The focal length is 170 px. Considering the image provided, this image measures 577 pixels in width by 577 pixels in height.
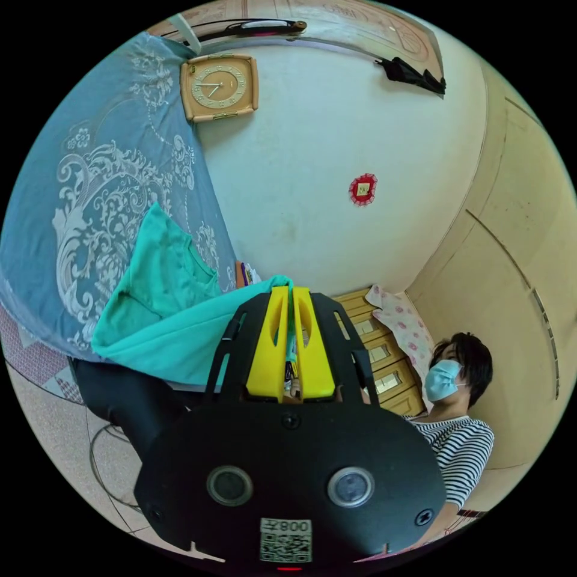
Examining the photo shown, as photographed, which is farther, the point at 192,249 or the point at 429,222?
the point at 429,222

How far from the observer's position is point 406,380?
162.8 cm

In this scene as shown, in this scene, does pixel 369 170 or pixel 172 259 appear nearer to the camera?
pixel 172 259

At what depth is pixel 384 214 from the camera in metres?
1.366

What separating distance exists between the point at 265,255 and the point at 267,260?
66mm

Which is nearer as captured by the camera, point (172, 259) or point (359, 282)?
point (172, 259)

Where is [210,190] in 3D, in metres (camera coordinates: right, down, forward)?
(-0.459, -0.583, 0.798)

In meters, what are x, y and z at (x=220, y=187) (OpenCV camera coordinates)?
(-0.439, -0.663, 0.893)

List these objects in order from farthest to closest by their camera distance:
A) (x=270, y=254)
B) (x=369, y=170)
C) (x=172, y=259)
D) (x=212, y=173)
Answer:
(x=270, y=254) > (x=369, y=170) > (x=212, y=173) > (x=172, y=259)

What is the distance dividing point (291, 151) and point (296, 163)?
90 millimetres

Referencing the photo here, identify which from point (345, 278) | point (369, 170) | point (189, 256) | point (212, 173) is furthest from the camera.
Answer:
point (345, 278)

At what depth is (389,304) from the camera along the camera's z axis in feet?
7.072

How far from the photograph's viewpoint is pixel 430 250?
6.804 feet

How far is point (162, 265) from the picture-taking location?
13.37 inches

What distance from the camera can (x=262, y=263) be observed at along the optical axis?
1.542 m

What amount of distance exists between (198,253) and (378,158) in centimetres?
136.9

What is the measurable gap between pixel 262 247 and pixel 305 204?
0.501 meters

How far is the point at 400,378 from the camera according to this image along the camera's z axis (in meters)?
1.653

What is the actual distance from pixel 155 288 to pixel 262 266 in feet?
4.237

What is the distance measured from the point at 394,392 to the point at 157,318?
228.8 centimetres

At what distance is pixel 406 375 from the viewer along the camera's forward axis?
1.659 m

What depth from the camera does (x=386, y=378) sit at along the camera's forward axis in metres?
1.690

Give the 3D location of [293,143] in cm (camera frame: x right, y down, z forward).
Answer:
(2.1, -89.8, 78.3)
